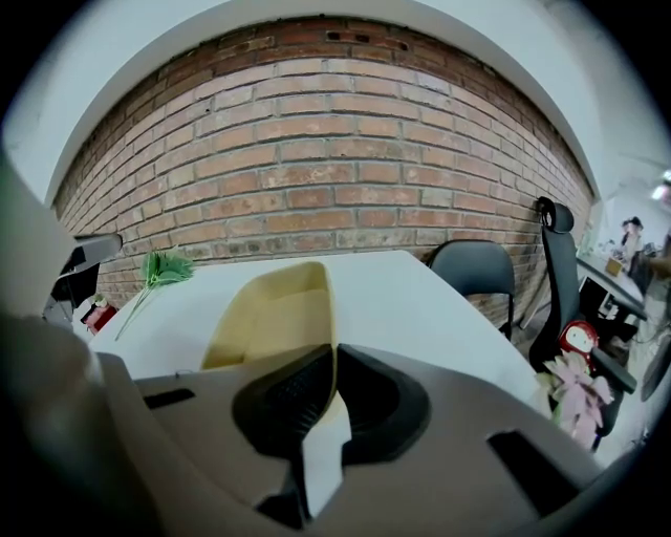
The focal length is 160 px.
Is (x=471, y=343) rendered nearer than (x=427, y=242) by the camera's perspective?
Yes

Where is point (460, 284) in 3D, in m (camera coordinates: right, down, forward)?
(0.390, 0.055, 0.417)

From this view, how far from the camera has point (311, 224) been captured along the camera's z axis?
0.403m

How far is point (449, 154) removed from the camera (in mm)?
336

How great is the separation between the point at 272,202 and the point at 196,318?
1.007 feet

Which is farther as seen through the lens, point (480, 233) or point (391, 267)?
point (480, 233)

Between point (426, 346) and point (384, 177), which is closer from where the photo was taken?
point (426, 346)

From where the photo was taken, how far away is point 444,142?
12.62 inches

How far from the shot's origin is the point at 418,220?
1.375ft

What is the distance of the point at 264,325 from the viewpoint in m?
0.165

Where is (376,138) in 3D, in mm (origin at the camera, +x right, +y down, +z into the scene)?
(101, -314, 319)

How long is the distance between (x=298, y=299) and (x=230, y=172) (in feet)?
1.252

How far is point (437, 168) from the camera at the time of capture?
35.5cm

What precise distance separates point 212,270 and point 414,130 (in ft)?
2.207

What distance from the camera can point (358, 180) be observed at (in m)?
0.364

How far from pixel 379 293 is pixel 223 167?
0.472m

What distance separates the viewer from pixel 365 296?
0.271 metres

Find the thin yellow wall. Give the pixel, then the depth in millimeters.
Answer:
(278,314), 173 millimeters
